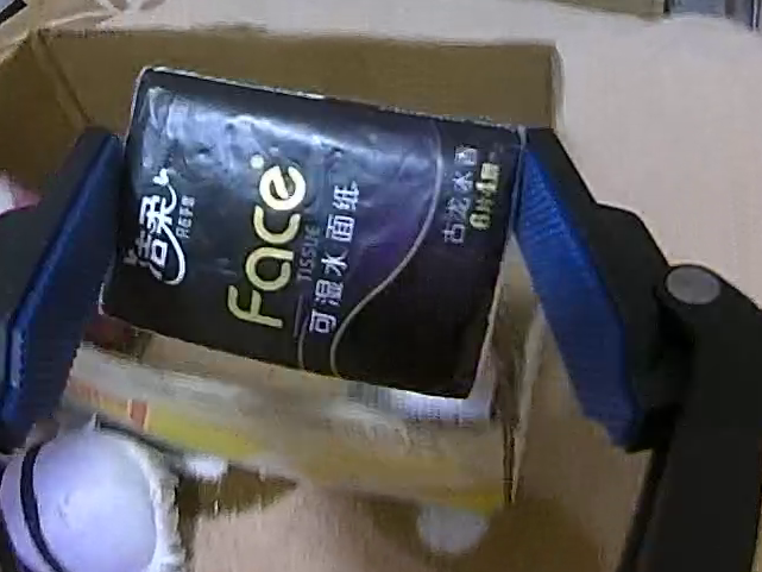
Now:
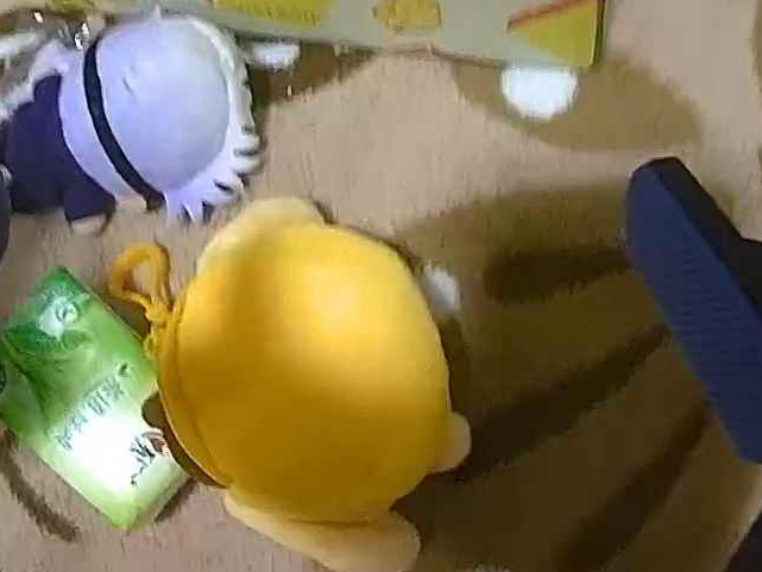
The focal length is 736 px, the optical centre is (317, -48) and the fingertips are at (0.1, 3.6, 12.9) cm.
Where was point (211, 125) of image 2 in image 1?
[139, 545]
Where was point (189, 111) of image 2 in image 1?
[118, 535]
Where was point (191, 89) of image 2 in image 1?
[121, 519]
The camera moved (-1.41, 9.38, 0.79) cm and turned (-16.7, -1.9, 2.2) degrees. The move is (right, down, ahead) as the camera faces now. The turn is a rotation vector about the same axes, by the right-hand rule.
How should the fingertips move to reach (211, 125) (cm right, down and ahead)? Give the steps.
Match in image 1: (139, 545)
Lens distortion: too large to triangulate
Estimated depth ≈ 24.4 cm
Right of the camera ≈ -3.6 cm
Down from the camera ≈ 5.9 cm
From the fingertips = (right, down, depth) - fingertips = (-3.6, 5.9, 24.4) - (0.1, 3.6, 12.9) = (-3.7, 2.3, 11.5) cm
Would closing now pinch that exact spot? no
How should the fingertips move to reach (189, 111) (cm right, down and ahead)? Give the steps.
Match in image 1: (118, 535)
Lens distortion: too large to triangulate
Estimated depth ≈ 24.1 cm
Right of the camera = (x - centre x) · depth / focal length = (189 - 317) · 24.1 / 736 = -4.2 cm
Down from the camera = (y - centre y) · depth / focal length = (111 - (-48)) · 24.1 / 736 = 5.2 cm
From the fingertips = (right, down, depth) - fingertips = (-4.2, 5.2, 24.1) - (0.1, 3.6, 12.9) = (-4.3, 1.6, 11.2) cm
Would closing now pinch that exact spot? no
